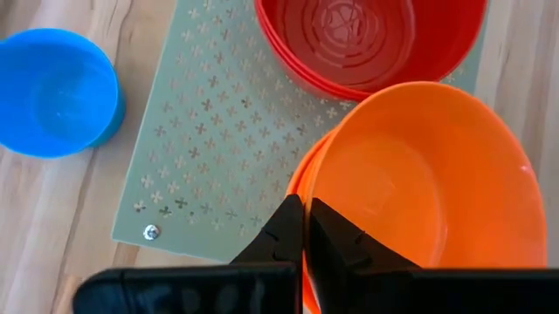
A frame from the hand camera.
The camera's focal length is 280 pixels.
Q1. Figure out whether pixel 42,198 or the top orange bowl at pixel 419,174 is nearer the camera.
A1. The top orange bowl at pixel 419,174 is in front.

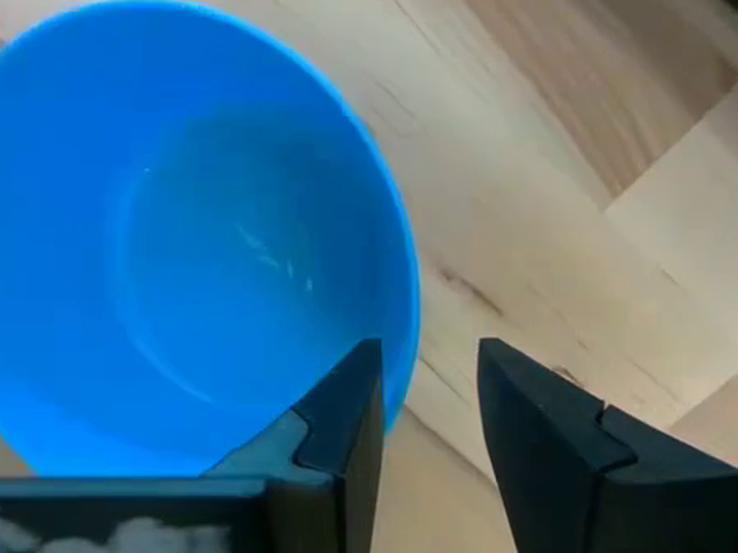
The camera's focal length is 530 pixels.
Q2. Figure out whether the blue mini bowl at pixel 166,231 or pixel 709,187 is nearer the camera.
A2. Pixel 709,187 is in front.

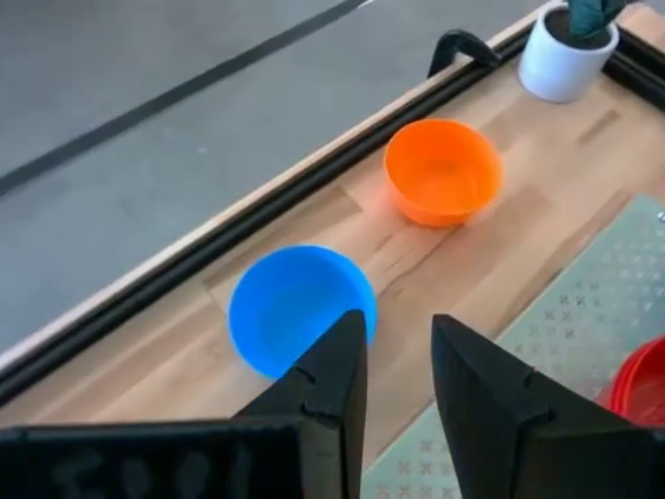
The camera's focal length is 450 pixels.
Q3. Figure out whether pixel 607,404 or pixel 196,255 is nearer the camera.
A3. Pixel 607,404 is in front.

